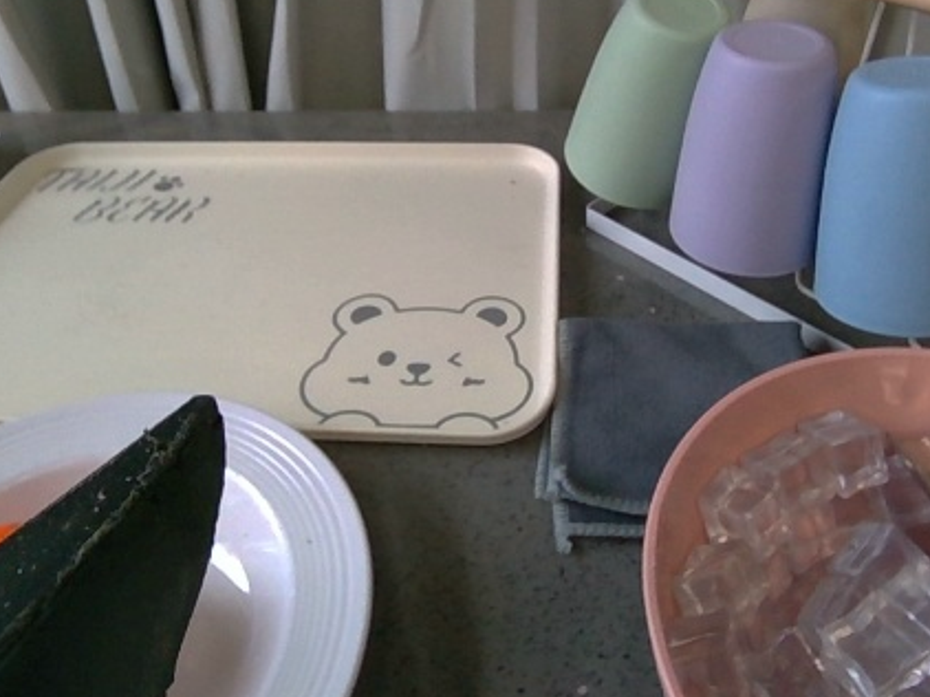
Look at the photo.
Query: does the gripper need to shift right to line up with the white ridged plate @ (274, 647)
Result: nope
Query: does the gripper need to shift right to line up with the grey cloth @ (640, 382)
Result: yep
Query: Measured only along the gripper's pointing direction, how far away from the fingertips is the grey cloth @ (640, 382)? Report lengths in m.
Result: The grey cloth @ (640, 382): 0.251 meters.
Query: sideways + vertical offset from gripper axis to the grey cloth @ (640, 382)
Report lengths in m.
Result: Go 0.050 meters right and 0.204 meters down.
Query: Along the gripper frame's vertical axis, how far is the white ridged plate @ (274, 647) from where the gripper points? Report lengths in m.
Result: Go 0.210 meters down.
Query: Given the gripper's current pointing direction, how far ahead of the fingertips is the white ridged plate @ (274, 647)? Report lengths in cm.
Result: Around 11.5 centimeters to go.
